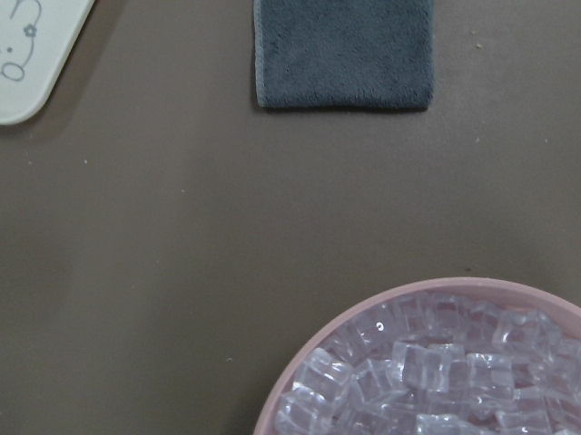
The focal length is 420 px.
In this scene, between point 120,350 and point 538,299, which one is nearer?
point 538,299

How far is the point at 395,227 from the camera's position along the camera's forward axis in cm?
29.3

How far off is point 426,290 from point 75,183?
0.25 meters

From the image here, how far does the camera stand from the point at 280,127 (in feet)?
0.99

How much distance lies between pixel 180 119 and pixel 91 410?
0.22 meters

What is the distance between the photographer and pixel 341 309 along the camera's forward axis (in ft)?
0.96

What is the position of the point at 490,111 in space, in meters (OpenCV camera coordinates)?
(0.140, -0.074, 0.296)

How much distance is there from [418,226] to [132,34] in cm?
25.2

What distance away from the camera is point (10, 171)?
1.016 ft

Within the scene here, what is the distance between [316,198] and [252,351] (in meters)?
0.12

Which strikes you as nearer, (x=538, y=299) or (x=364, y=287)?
(x=538, y=299)

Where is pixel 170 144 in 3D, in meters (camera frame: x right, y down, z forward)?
(-0.088, -0.052, 0.305)

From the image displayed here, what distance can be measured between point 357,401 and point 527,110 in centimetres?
22.9

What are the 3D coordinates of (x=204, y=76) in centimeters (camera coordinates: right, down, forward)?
(-6.4, -10.3, 30.8)

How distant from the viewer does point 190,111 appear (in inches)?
12.07

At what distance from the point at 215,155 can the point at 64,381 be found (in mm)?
194

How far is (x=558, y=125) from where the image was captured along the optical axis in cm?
29.3

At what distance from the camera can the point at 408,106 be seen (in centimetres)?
29.3

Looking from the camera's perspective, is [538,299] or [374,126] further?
[374,126]

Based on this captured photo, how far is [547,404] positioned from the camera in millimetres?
221

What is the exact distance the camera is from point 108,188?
0.30 meters
